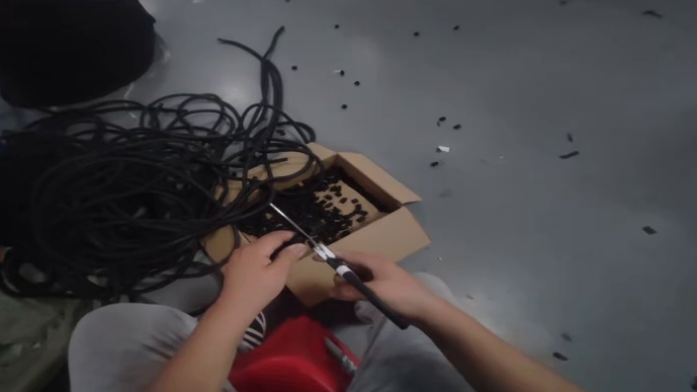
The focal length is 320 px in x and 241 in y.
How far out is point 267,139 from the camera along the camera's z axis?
114.8 centimetres

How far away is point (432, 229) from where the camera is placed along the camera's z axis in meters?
1.07

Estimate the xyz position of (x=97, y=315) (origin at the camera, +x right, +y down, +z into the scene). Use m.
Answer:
(-0.329, 0.210, 0.355)

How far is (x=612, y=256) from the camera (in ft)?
3.69

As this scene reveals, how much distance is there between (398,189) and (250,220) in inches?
18.62

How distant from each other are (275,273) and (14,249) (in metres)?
1.19

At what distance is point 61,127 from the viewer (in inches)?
45.89

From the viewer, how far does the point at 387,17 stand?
1597mm

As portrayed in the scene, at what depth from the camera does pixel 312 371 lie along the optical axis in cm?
41.8

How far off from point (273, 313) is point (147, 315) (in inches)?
15.05

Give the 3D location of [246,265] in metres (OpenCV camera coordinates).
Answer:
(-0.091, 0.083, 0.270)

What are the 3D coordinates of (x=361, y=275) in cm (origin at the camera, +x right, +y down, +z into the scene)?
(1.2, 10.5, 31.9)

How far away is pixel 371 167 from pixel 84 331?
36.56 inches

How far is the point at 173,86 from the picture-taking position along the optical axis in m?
1.34

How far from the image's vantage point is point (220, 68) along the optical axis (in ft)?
4.67

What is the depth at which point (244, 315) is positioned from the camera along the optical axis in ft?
0.84

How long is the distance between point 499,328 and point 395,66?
1.31 meters

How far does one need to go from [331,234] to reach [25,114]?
5.192 feet
